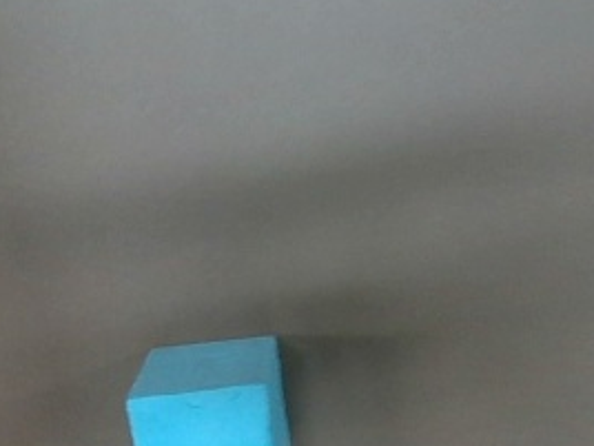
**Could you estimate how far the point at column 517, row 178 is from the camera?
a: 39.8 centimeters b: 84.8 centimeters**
a

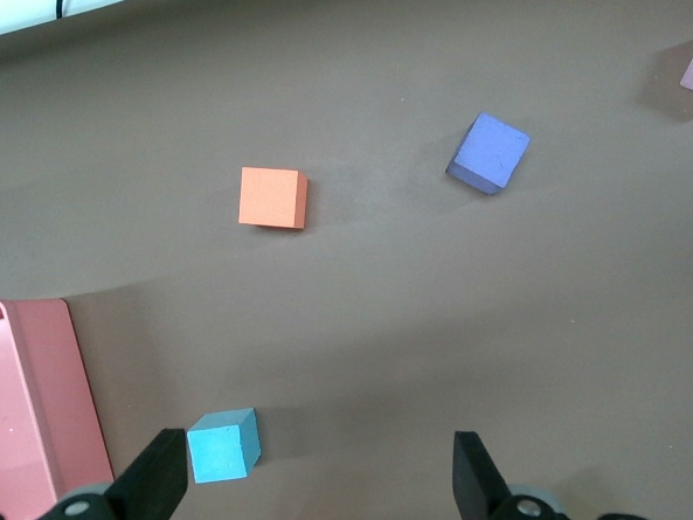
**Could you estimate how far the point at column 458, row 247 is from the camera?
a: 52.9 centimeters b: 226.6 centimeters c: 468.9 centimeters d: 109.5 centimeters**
a

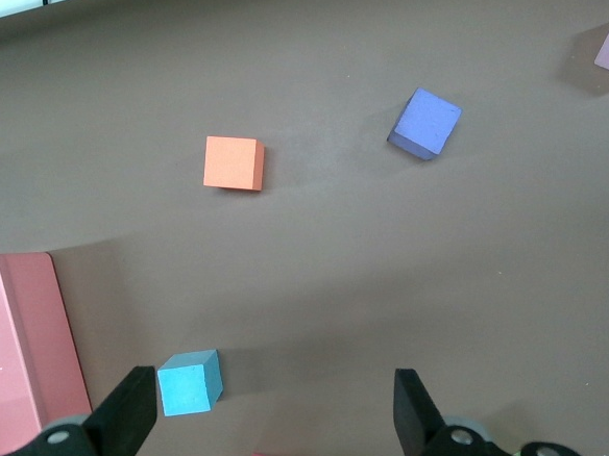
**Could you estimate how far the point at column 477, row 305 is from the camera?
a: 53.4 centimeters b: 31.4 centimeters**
a

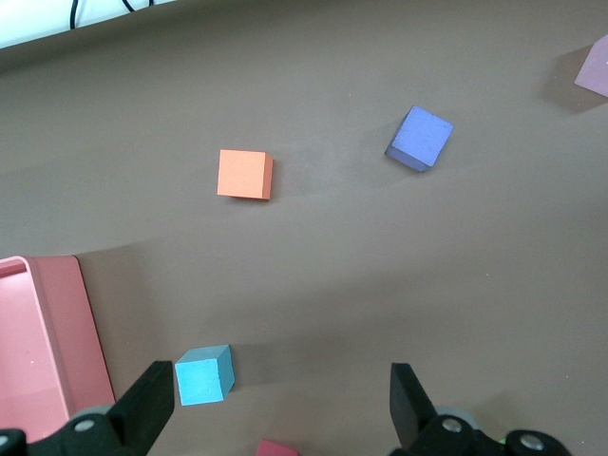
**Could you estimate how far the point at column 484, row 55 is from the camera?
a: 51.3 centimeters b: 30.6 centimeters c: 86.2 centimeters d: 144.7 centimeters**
a

